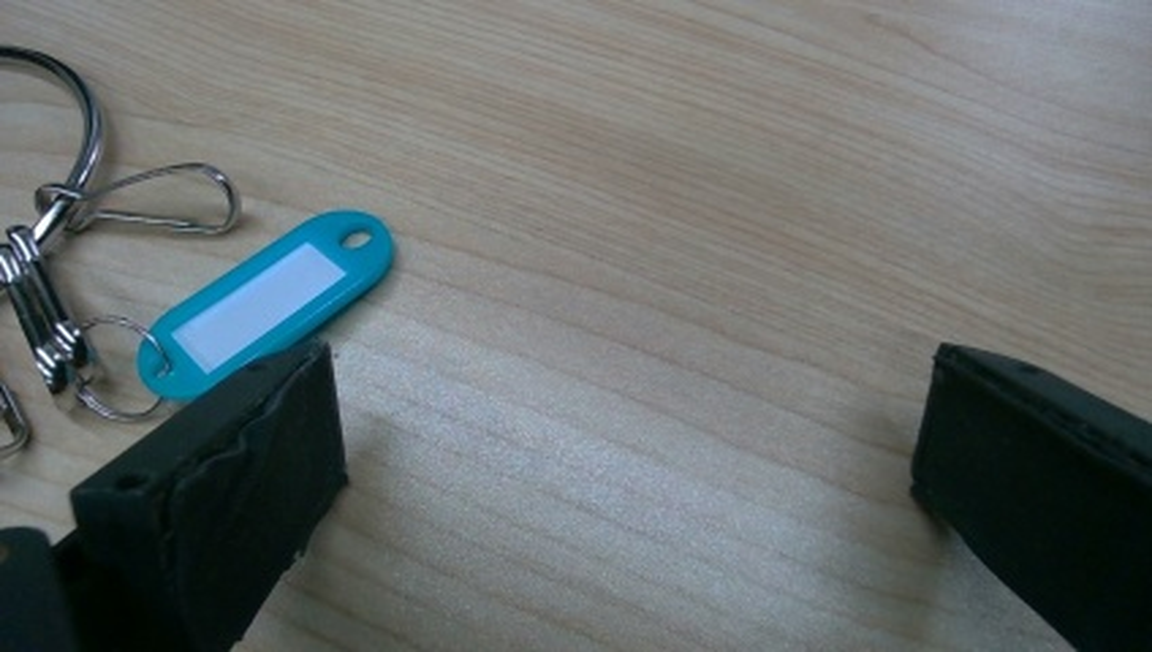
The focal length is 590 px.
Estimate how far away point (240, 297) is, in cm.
10.4
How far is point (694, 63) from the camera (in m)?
0.138
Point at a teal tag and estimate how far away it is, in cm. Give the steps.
Location: (286, 292)
Opposite edges: (144, 383), (383, 228)
Size in pixels = sqrt((383 - 144)^2 + (383 - 228)^2) = 285 px
Physical size: about 4.7 cm
Distance = focal length * physical size / size in pixels = 590 * 4.7 / 285 = 9.7 cm
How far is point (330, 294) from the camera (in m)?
0.105
